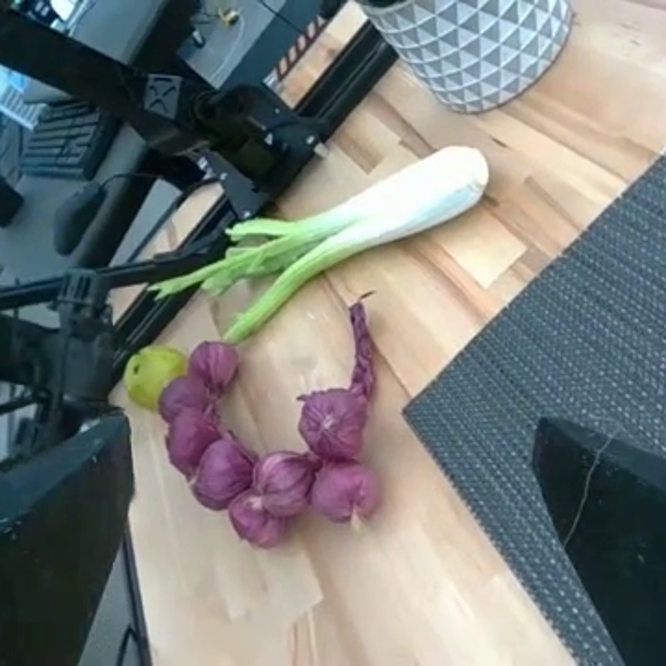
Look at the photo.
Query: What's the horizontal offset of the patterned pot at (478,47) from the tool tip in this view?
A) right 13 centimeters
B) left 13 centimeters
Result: A
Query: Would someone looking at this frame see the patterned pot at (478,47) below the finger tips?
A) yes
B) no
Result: B
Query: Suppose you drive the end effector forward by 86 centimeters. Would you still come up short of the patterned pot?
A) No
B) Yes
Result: A
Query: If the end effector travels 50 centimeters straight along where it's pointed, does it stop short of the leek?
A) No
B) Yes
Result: A
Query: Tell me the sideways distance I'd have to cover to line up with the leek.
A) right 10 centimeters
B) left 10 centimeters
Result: A
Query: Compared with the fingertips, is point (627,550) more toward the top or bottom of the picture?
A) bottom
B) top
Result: A
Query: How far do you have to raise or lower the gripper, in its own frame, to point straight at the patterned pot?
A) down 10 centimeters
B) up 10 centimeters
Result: B
